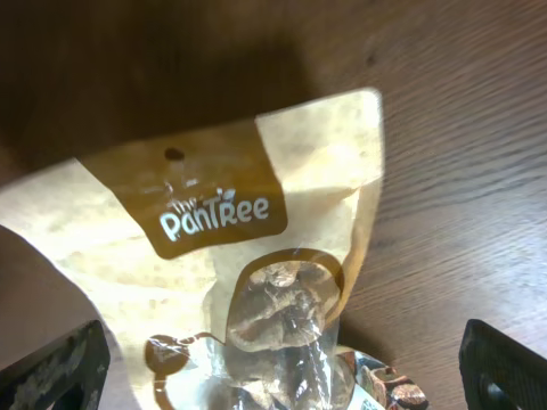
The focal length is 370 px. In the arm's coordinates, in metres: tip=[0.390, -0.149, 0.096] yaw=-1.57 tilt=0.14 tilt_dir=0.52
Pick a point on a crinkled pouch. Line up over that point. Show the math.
Crinkled pouch: pixel (203, 226)
Spot straight below the gripper: (299, 233)
Error right in the picture ≈ -0.044 m
Error up in the picture ≈ 0.000 m
Picture right, in the arm's axes = (cos(yaw), sin(yaw)) = (cos(-1.57), sin(-1.57)) = (0.001, -1.000)
Picture up, in the arm's axes = (-sin(yaw), cos(yaw)) = (1.000, 0.001)
Move = error right × picture right + error up × picture up = -0.044 × (0.001, -1.000) + 0.000 × (1.000, 0.001) = (0.000, 0.044) m
New position = tip + move = (0.390, -0.149) + (0.000, 0.044) = (0.390, -0.105) m
Length of the move = √(0.000² + 0.044²) = 0.044 m
Lined up already (within 0.02 m)? 0.044 ≥ 0.02, so no
